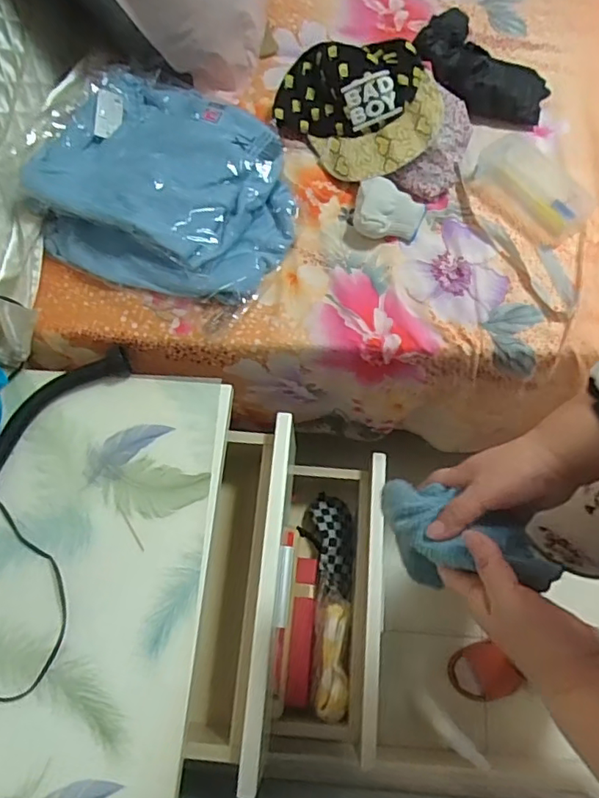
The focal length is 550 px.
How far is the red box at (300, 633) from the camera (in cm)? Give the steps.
Edges: (307, 557), (296, 709)
Real size ~ 25.0 cm
Size in the image = sqrt((307 - 296)**2 + (709 - 557)**2) = 152 px
Distance from the camera = focal length * real size / size in the image = 550 * 25.0 / 152 = 90.5 cm
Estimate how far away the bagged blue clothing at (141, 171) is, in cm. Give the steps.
Edges: (21, 187), (291, 187)
Real size ~ 38.4 cm
Size in the image = 291 - 21 = 270 px
Distance from the camera = focal length * real size / size in the image = 550 * 38.4 / 270 = 78.2 cm
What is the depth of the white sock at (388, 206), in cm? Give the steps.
Edges: (353, 210), (425, 210)
Real size ~ 10.2 cm
Size in the image = 425 - 353 = 72 px
Distance from the camera = focal length * real size / size in the image = 550 * 10.2 / 72 = 77.9 cm
